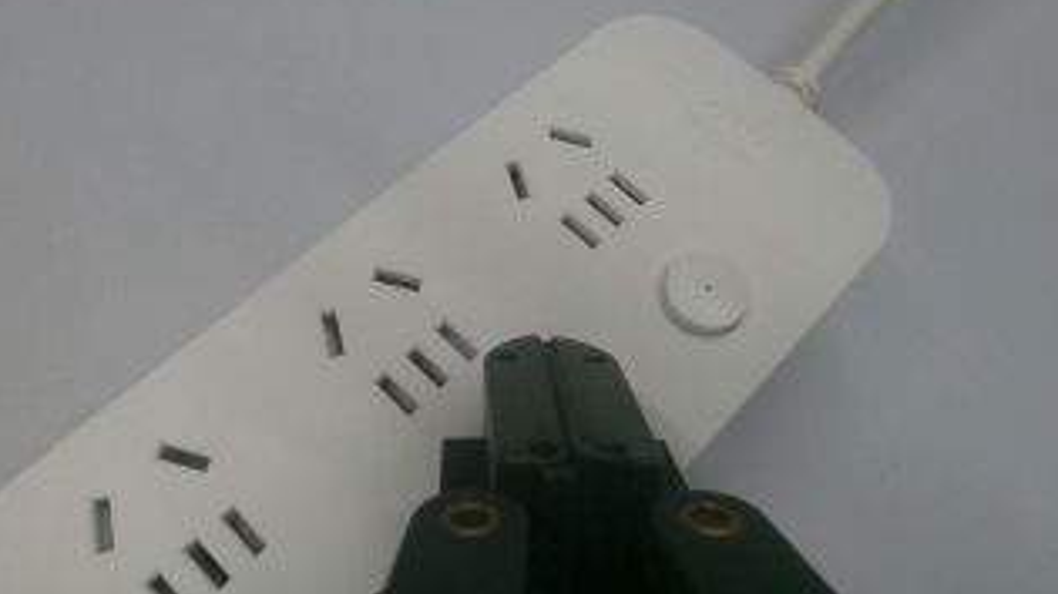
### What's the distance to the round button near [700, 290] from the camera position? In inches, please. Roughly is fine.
5 inches

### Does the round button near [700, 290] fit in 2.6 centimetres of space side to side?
yes

